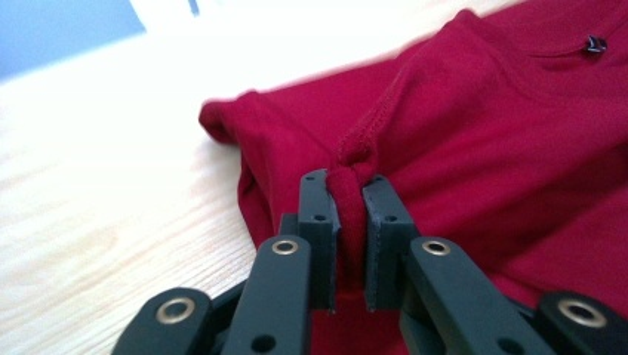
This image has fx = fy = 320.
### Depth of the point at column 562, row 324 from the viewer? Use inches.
approx. 2.1 inches

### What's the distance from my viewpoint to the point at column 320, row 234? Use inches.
approx. 3.1 inches

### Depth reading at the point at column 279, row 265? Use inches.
approx. 2.5 inches

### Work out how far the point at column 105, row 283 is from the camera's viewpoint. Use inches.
approx. 7.3 inches

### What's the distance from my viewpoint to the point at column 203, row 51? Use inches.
approx. 14.0 inches

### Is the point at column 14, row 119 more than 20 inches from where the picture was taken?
no

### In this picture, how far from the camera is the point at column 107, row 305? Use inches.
approx. 6.9 inches

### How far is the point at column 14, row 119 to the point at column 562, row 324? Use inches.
approx. 16.7 inches

